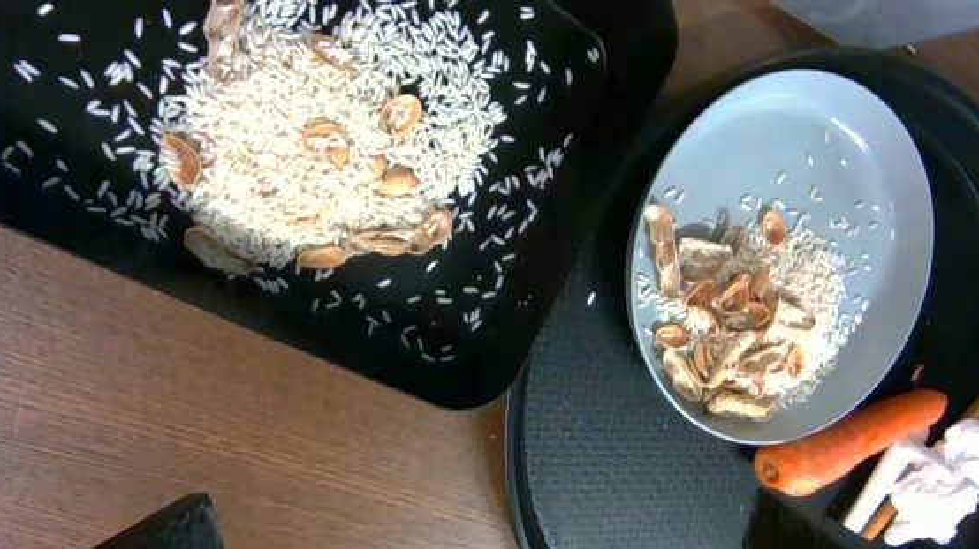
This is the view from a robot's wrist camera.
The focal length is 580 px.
[request] Estimate depth: the shallow black tray at pixel (x=601, y=106). Report lengths in mm. A rough figure will do. Return JSON.
[reply] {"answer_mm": 264}
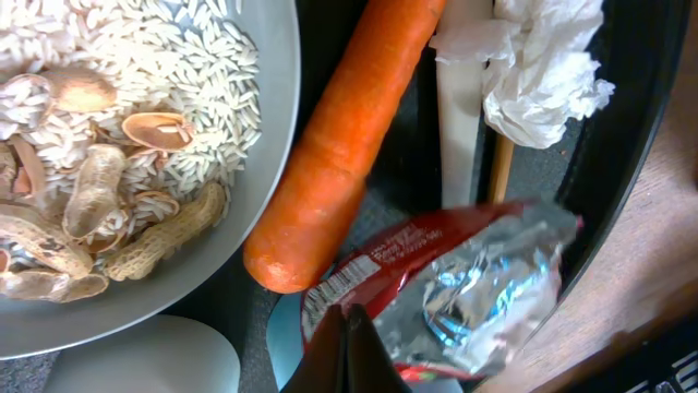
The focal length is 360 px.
[request] Estimate depth: the crumpled napkin at pixel (x=541, y=66). Report lengths in mm. A rough figure will do. Return JSON.
[reply] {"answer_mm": 122}
